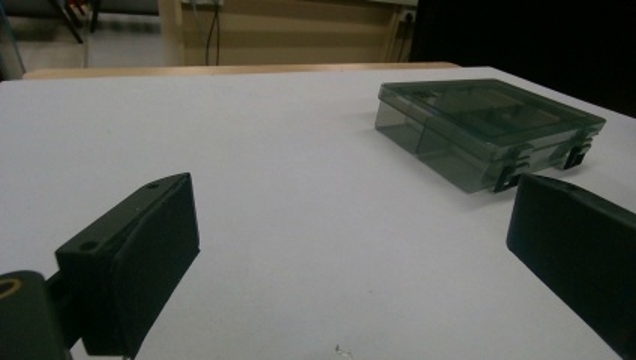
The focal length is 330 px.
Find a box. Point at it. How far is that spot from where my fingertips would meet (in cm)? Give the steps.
Where the fingertips would meet: at (345, 201), depth ≈ 11.4 cm
Box: at (486, 131), depth ≈ 26.2 cm
Ahead = object depth − fingertip depth = 26.2 − 11.4 = 14.8 cm
Right of the fingertips ≈ 12.7 cm
Down from the fingertips ≈ -4.7 cm
Straight-line distance = √(ahead² + right² + down²) = √(14.8² + 12.7² + (-4.7)²) = 20.1 cm
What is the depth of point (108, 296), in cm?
5.8
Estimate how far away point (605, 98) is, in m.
0.943
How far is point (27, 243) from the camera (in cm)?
16.3
